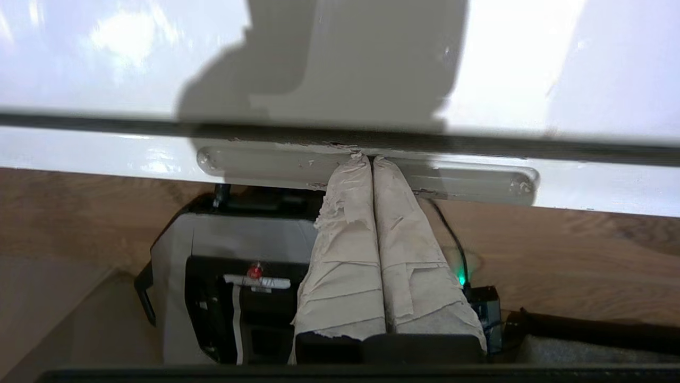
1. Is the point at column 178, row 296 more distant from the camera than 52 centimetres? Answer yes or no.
yes
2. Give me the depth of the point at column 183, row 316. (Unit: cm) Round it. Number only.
74
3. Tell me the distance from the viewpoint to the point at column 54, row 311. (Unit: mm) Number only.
828
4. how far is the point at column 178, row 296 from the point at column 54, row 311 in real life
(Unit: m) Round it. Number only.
0.39
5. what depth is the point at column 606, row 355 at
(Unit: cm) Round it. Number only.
72
